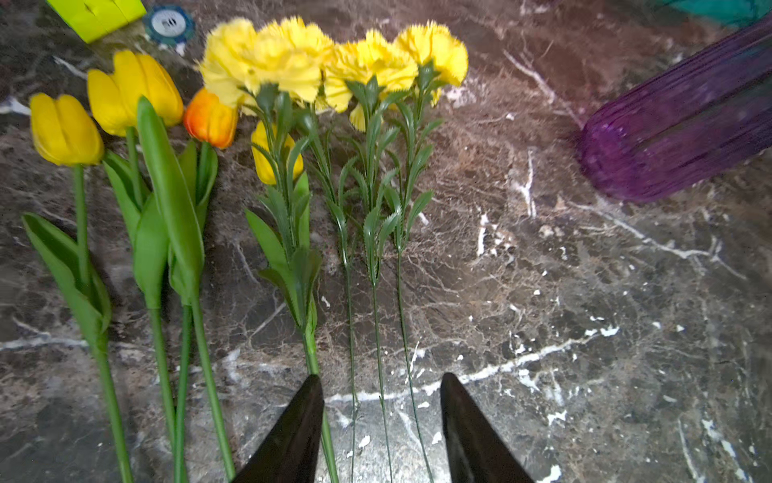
To aim directly at the poker chip at x=169, y=22, the end effector must shift, in its own camera frame, up.
The poker chip at x=169, y=22 has a depth from the camera of twenty-four centimetres.
In the photo, the poker chip at x=169, y=22 is found to the left of the gripper.
